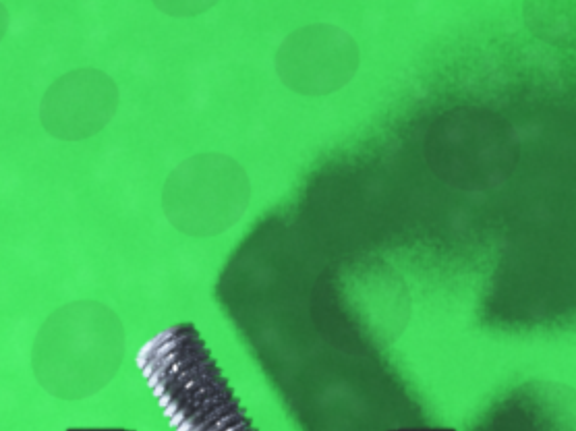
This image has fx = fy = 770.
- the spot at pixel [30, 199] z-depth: 16.7 centimetres
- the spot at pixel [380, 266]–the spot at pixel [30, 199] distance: 7.7 centimetres
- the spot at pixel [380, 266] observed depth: 15.1 centimetres
